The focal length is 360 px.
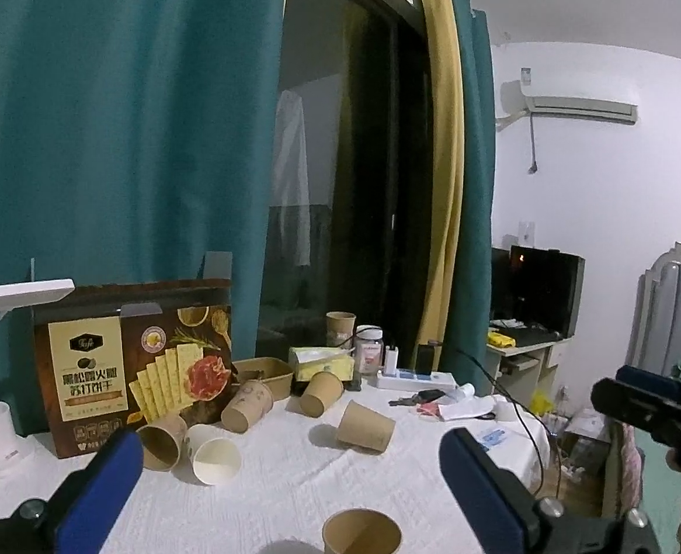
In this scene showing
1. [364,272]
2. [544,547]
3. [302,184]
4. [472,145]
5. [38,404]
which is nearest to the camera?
[544,547]

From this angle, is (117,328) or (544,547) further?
(117,328)

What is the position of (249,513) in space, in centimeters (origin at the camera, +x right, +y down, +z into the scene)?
(-10.5, 28.8, 35.9)

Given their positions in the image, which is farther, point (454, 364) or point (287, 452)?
point (454, 364)

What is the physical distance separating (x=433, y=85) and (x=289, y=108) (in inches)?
28.03

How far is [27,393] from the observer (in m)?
0.415

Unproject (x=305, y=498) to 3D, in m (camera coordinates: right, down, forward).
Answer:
(-0.038, 0.288, 0.403)

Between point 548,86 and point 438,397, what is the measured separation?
88.11 inches

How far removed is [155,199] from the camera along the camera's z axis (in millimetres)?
595

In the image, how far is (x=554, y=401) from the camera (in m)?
1.934

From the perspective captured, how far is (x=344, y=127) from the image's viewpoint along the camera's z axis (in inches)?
59.80

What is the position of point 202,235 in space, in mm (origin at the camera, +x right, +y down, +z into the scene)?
(-258, -85, 646)

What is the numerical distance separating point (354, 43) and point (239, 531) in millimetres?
1816

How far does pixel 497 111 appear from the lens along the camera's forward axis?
2.191 metres

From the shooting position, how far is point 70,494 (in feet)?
0.183

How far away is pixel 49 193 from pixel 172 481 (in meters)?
0.483

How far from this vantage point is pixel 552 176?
1981mm

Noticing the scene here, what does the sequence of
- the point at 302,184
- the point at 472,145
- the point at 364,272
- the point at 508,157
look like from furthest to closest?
the point at 508,157
the point at 302,184
the point at 364,272
the point at 472,145

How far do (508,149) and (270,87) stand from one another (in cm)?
208.7

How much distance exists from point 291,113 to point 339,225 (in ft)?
2.061

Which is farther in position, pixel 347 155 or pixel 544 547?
pixel 347 155

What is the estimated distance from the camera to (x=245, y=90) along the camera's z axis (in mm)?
602

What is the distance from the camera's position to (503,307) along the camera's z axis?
72.56 inches
